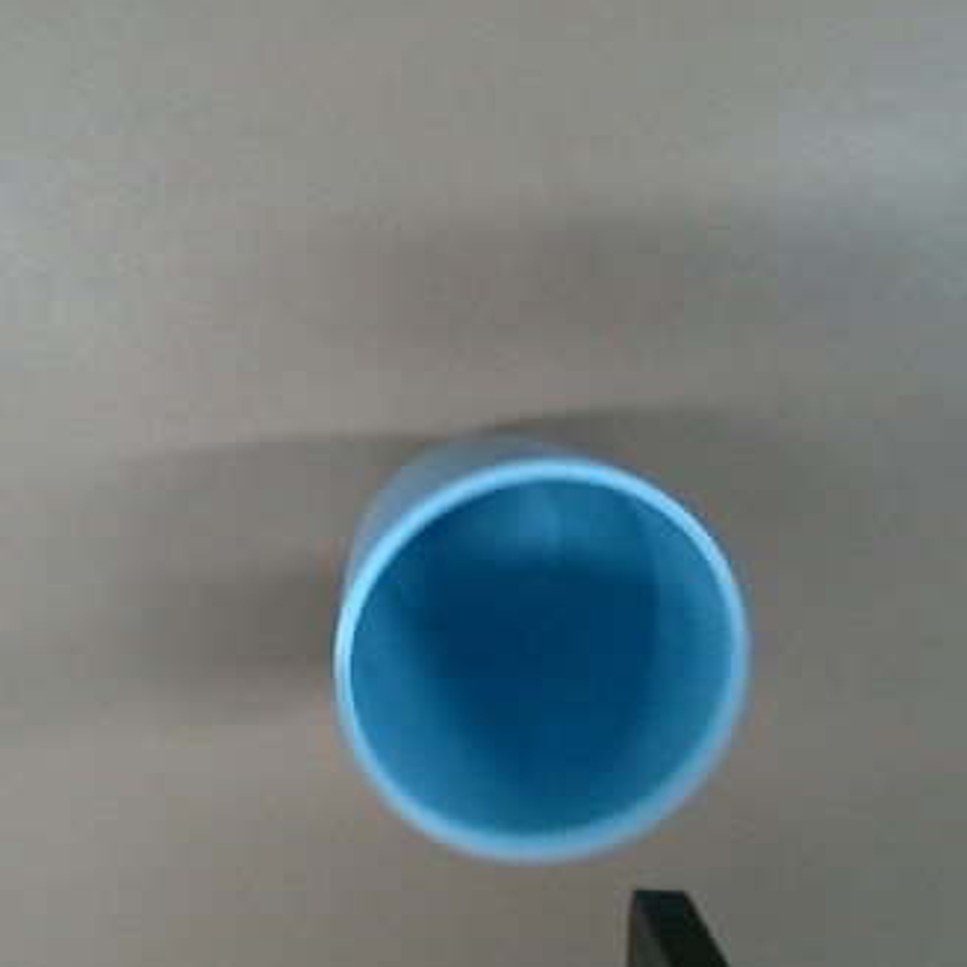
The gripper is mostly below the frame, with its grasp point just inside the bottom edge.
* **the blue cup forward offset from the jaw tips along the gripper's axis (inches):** 5.7
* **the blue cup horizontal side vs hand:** right
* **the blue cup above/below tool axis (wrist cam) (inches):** up 0.8
